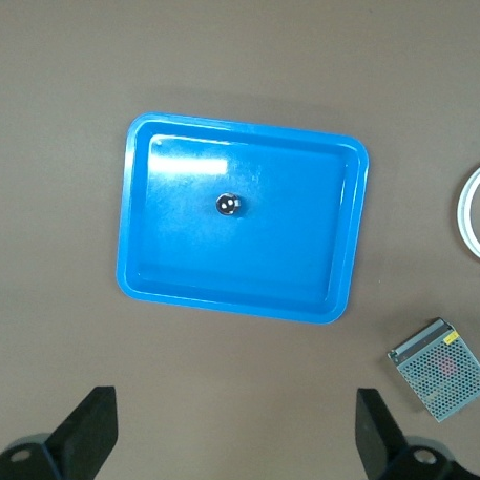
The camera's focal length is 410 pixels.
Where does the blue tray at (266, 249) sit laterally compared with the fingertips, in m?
Right 0.016 metres
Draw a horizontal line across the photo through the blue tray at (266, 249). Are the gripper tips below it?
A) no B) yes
B)
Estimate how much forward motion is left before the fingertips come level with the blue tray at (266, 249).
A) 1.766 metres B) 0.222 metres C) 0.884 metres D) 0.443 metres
D)
